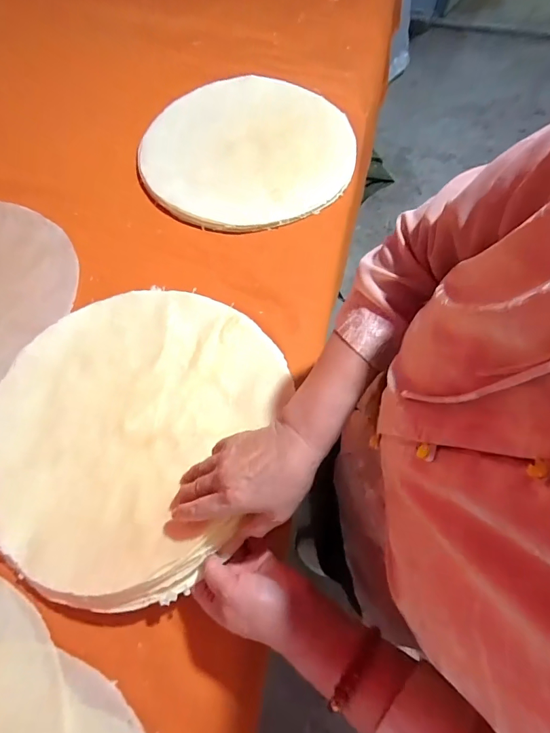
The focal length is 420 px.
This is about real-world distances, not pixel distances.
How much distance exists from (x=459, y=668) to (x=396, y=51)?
8.799 feet

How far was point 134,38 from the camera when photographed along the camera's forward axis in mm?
916

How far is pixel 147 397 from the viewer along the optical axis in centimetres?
52.4

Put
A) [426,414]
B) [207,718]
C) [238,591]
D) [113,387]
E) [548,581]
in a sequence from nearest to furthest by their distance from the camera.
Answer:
[548,581], [426,414], [238,591], [207,718], [113,387]

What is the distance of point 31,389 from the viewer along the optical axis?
0.517m

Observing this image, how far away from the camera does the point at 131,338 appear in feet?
1.828

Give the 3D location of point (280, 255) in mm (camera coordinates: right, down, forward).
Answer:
(9, -173, 652)

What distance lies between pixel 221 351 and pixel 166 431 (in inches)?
5.01

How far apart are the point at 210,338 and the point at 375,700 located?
0.419 meters

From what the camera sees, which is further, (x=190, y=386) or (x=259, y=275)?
(x=259, y=275)

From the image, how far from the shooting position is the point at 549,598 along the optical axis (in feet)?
0.596

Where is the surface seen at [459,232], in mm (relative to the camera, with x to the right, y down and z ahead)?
(143, -104, 324)

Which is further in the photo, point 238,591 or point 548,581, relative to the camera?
point 238,591

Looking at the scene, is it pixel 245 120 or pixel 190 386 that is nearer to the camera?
pixel 190 386

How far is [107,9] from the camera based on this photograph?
2.914 feet

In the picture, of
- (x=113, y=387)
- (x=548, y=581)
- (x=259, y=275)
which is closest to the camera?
(x=548, y=581)

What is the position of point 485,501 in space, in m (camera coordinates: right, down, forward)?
(0.109, 0.070, 0.216)

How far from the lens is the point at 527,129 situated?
194.6 cm

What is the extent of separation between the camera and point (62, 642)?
1.392ft

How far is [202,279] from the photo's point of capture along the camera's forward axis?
619 mm

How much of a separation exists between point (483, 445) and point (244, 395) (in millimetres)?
335

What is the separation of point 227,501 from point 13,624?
0.906ft

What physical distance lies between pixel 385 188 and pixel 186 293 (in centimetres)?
155.5
